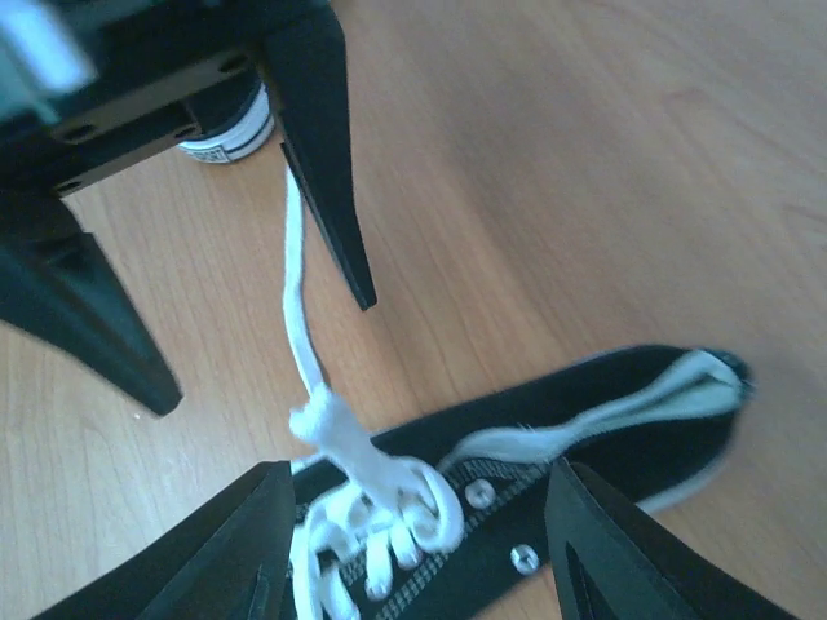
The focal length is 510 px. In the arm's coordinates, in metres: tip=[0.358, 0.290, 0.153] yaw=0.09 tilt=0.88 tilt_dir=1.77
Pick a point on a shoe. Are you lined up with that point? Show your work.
Shoe: pixel (641, 413)
Where the gripper would land if lowered vertically: (448, 508)
Error right in the image ≈ 0.067 m
Error up in the image ≈ 0.033 m
Image right, in the arm's axes = (cos(yaw), sin(yaw)) = (cos(0.09), sin(0.09)) = (0.996, 0.090)
Image up, in the arm's axes = (-sin(yaw), cos(yaw)) = (-0.090, 0.996)
Move = error right × image right + error up × image up = 0.067 × (0.996, 0.090) + 0.033 × (-0.090, 0.996) = (0.064, 0.039) m
Target = tip + move = (0.358, 0.290) + (0.064, 0.039) = (0.422, 0.329) m
Length of the move = √(0.064² + 0.039²) = 0.075 m
Lined up (within 0.02 m)? 0.075 ≥ 0.02, so no
